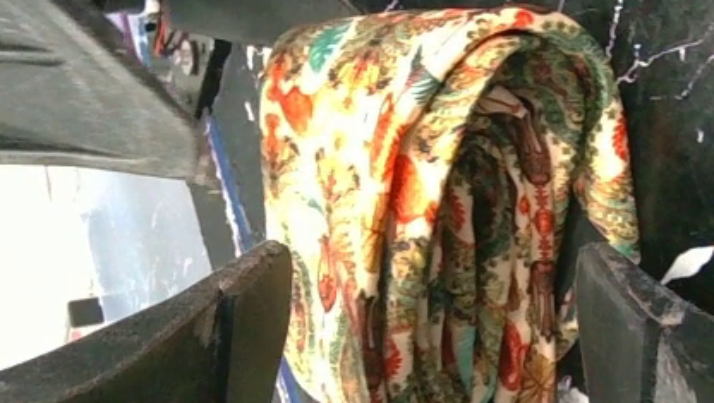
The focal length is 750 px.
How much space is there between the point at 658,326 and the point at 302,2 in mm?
164

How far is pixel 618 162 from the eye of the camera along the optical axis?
14.6 cm

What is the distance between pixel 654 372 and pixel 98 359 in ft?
0.212

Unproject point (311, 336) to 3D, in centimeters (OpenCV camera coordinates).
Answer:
(-0.9, 2.8, 16.1)

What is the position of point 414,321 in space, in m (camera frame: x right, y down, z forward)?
(0.011, 0.022, 0.139)

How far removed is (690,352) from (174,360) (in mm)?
61

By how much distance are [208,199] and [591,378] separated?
0.321 meters

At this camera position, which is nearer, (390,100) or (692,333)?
(692,333)

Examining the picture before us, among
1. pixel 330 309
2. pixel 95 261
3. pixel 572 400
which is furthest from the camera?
pixel 95 261

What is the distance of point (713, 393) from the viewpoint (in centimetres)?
6.7

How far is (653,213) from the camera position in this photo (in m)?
0.148

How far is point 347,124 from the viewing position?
14.5 cm

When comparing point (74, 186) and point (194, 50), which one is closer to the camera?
point (194, 50)

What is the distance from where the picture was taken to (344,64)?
152 millimetres

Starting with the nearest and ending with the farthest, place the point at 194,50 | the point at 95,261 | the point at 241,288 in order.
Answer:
the point at 241,288 < the point at 194,50 < the point at 95,261

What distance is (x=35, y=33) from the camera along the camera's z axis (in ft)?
0.513

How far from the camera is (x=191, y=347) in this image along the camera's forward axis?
100 millimetres

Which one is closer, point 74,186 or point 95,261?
point 95,261

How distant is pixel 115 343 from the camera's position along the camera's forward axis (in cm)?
9.7

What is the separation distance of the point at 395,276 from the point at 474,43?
0.145 ft

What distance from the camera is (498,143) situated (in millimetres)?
155

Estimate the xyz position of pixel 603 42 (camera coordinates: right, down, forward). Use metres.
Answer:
(0.054, -0.035, 0.155)

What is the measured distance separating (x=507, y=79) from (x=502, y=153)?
0.018 metres
